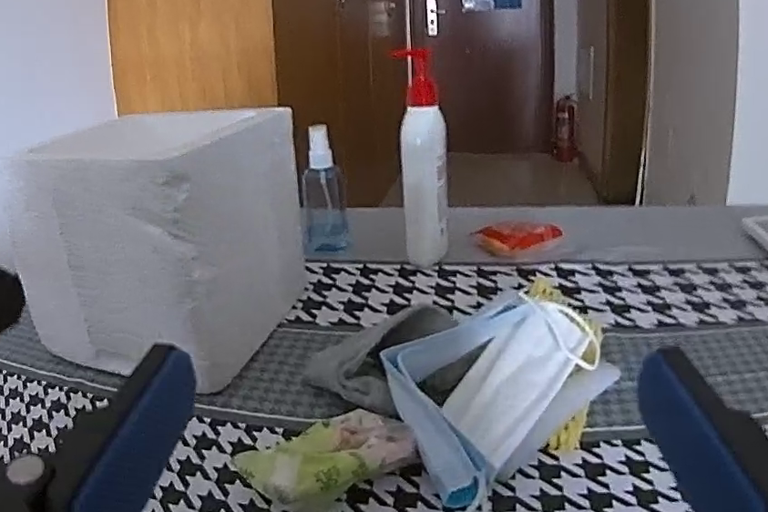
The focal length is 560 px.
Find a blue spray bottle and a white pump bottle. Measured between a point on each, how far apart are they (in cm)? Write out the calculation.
Blue spray bottle: at (322, 199), depth ≈ 54.6 cm
White pump bottle: at (424, 182), depth ≈ 50.0 cm
Offset across the image ≈ 10.0 cm
Depth offset = 54.6 - 50.0 = 4.6 cm
Straight-line distance = sqrt(offset across the image^2 + depth offset^2) = sqrt(10.0^2 + 4.6^2) = 11.0 cm
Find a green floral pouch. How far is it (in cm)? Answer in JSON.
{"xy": [322, 461], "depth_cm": 23.9}
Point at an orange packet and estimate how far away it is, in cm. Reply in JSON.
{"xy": [520, 236], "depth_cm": 52.4}
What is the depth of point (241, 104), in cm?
157.5
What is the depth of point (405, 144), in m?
0.494
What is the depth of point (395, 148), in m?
3.479
